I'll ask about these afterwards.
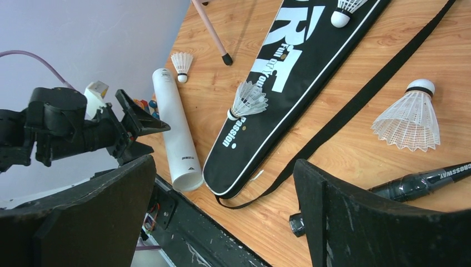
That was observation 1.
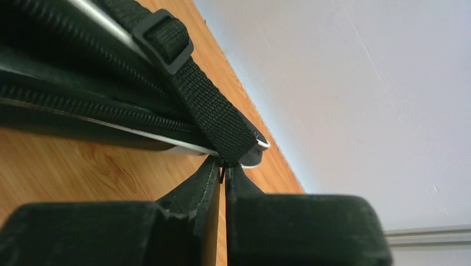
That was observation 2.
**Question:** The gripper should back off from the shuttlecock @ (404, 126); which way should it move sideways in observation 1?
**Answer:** left

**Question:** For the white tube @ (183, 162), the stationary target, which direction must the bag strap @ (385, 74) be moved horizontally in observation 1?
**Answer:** left

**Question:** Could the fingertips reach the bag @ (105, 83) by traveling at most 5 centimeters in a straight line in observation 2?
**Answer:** no

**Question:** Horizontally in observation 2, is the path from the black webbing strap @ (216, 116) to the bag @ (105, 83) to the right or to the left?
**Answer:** left

